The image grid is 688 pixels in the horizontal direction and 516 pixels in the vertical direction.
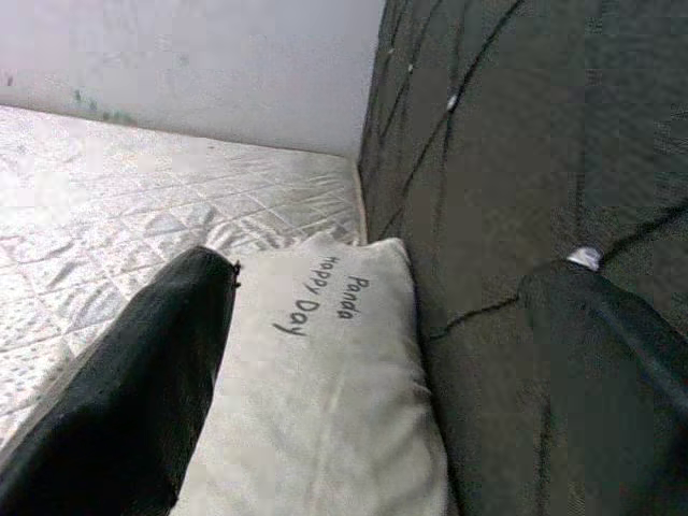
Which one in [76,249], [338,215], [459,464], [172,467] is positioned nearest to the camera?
[172,467]

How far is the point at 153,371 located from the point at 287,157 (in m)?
1.217

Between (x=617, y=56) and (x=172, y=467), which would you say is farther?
(x=617, y=56)

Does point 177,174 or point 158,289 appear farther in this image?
point 177,174

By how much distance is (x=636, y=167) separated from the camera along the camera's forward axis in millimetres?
205

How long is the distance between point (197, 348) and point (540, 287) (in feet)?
0.233

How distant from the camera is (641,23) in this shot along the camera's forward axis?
8.40 inches

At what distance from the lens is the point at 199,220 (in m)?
0.878

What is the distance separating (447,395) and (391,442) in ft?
0.287

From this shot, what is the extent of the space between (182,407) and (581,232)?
22.9cm

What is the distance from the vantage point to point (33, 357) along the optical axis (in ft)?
1.771

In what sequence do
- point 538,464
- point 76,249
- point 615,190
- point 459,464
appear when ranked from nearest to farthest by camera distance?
point 615,190
point 538,464
point 459,464
point 76,249

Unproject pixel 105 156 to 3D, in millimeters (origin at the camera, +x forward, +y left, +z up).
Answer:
(1070, 577, 241)

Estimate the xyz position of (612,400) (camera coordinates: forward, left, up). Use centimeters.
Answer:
(7.1, -4.3, -2.3)

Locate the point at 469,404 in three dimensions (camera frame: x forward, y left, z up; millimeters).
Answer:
(339, -97, -115)

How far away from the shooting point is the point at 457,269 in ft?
1.325

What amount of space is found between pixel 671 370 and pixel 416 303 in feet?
1.477

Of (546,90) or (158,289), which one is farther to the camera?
(546,90)

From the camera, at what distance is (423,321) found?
0.483 m

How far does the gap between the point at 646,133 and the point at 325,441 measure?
0.256m

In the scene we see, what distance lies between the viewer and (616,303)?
0.247 ft

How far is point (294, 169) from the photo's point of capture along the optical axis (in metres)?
1.175

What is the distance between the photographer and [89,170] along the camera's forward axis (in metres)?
0.994
